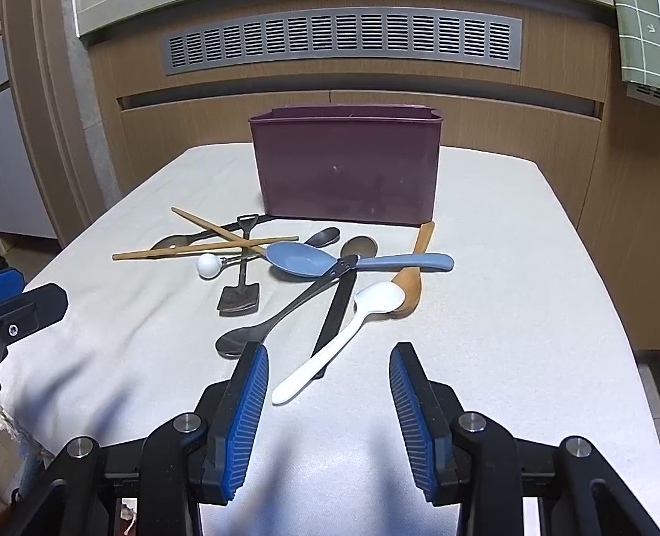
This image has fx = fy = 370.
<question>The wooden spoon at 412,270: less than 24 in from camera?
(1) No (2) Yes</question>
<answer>2</answer>
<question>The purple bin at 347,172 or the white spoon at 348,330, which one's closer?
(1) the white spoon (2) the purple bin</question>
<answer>1</answer>
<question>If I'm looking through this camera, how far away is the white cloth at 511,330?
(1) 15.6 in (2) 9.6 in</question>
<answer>2</answer>
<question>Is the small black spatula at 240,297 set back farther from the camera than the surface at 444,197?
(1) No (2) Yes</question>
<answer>1</answer>
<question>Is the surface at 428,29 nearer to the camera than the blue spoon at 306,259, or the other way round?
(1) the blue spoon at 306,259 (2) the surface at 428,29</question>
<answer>1</answer>
